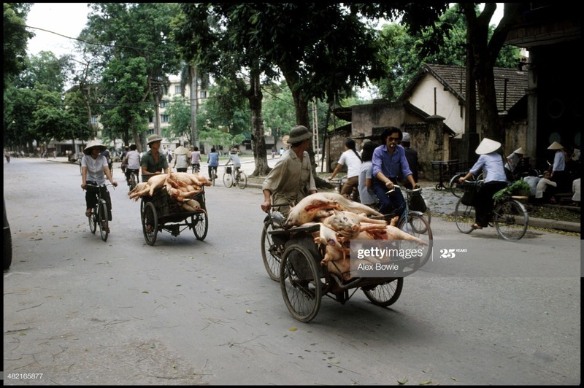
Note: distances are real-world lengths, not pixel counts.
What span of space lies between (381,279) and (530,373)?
1323 mm

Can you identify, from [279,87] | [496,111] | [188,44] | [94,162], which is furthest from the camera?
[279,87]

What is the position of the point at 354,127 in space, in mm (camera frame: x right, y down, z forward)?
(3329, -3523, 27891)

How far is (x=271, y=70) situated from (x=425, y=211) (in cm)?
1498

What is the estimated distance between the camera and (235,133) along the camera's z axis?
7250 centimetres

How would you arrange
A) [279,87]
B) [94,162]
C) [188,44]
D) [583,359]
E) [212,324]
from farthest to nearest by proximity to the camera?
[279,87], [188,44], [94,162], [212,324], [583,359]

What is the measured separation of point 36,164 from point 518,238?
171 feet

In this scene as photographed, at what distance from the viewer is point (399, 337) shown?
4355mm

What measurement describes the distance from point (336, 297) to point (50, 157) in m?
84.0

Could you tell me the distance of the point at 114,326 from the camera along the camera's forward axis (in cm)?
472

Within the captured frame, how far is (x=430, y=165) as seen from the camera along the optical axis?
2277cm

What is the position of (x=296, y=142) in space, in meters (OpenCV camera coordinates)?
(0.04, -0.57, 5.75)

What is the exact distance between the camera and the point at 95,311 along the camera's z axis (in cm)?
518

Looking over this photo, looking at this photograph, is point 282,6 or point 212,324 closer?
point 212,324

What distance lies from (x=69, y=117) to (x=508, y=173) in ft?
179

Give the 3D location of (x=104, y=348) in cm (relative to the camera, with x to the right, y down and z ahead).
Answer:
(-150, 124, 420)

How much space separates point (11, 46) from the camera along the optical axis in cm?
2248

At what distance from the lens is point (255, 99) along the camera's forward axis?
24922 mm

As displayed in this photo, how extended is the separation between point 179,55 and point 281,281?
19.3 m

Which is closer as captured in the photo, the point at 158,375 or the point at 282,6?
the point at 158,375

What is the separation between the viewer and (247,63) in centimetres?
2095

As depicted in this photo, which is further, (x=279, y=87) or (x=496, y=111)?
(x=279, y=87)

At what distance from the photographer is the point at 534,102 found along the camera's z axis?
57.2 ft
